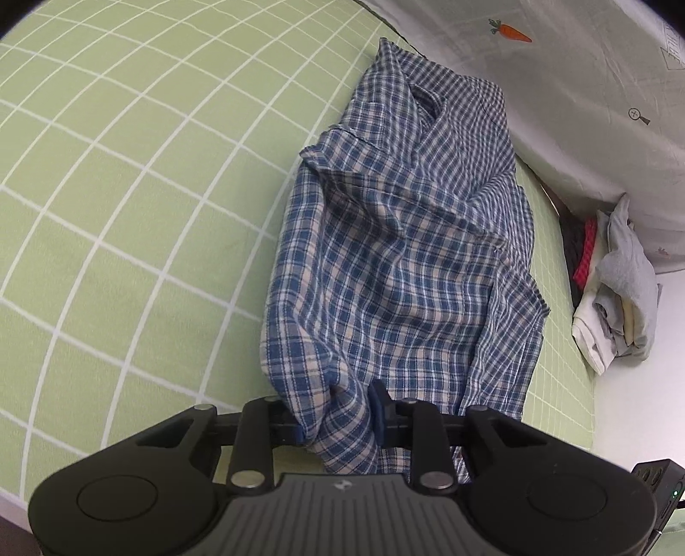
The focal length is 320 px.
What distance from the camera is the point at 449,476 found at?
5.9 cm

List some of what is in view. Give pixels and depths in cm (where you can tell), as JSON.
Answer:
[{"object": "white printed cover", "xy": [577, 85]}, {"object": "green grid-patterned sheet", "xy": [128, 192], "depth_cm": 12.0}]

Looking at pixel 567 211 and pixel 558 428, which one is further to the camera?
pixel 567 211

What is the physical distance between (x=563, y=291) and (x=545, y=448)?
23.79 inches

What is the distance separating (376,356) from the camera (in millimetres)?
158

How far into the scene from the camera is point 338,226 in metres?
0.15

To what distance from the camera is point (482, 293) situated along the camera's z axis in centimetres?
21.2

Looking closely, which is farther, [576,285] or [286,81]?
[576,285]

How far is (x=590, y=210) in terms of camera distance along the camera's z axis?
1.846 feet

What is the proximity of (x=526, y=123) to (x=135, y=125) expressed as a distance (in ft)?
2.04

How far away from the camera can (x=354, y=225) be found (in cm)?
15.4

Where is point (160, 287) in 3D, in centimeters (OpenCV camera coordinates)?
(-8.0, -0.9, 12.4)

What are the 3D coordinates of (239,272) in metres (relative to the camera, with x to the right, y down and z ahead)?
(-0.050, -0.018, 0.150)

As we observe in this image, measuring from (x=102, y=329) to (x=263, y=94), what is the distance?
0.18 meters

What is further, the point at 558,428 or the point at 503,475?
the point at 558,428

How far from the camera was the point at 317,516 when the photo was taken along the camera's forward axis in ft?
0.16

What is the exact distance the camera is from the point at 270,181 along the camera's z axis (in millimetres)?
170

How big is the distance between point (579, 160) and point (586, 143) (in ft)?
0.17
